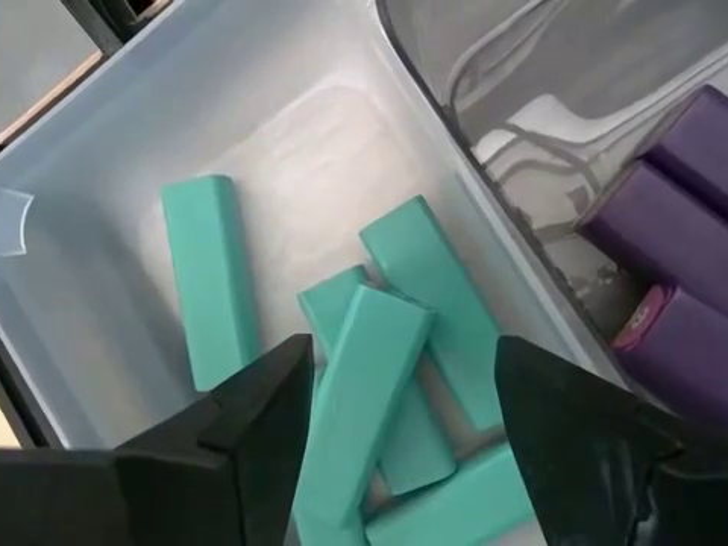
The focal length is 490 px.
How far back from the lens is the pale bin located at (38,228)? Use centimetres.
15.8 centimetres
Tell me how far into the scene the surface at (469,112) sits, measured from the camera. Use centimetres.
17.2 centimetres
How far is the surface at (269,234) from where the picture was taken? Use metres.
0.185 metres
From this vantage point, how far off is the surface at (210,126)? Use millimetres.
179 millimetres
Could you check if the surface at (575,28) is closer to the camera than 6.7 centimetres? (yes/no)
No
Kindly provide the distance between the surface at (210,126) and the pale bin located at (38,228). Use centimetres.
6.8 centimetres
